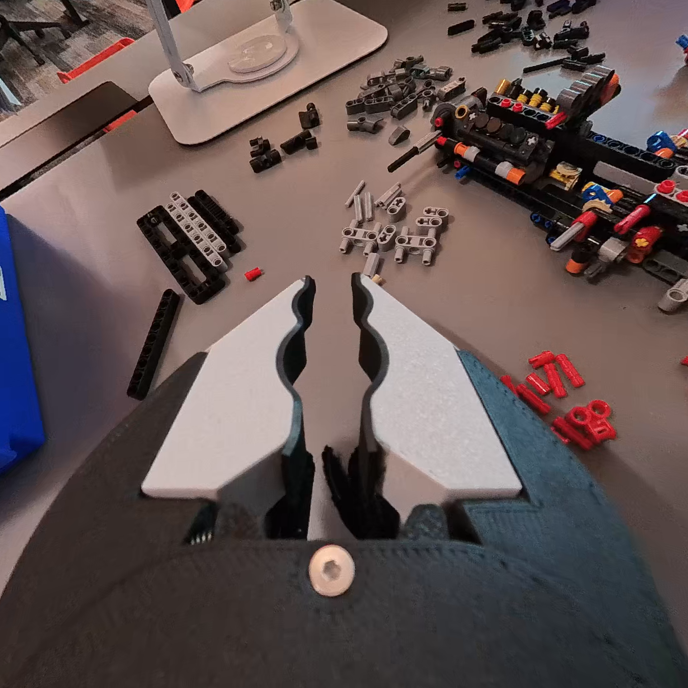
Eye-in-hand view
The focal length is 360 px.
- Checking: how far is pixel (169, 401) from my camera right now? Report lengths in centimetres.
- 8.0 centimetres
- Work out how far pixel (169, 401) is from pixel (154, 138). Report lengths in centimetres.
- 35.9 centimetres
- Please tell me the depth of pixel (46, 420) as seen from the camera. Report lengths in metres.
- 0.215 metres
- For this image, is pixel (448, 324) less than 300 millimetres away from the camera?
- Yes
